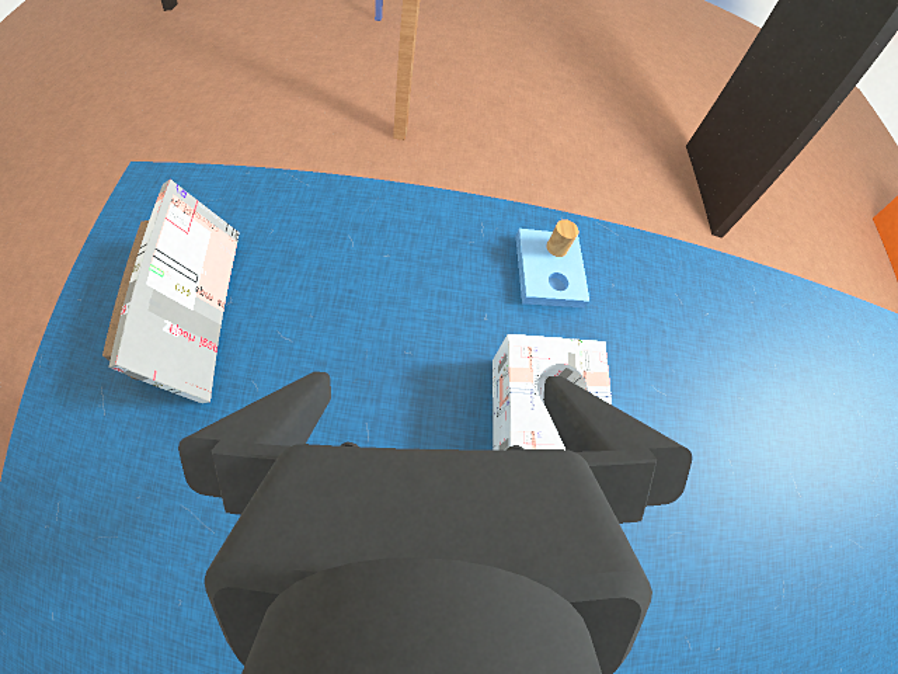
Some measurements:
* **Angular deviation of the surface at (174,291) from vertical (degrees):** 29 deg
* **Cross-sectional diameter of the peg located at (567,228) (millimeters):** 18 millimetres
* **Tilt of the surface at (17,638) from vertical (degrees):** 90 deg
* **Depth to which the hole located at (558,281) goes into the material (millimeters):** 8 millimetres
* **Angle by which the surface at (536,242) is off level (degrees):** 0 deg
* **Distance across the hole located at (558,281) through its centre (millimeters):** 17 millimetres
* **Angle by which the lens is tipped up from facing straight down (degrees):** 25 deg
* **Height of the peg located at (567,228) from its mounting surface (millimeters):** 26 millimetres
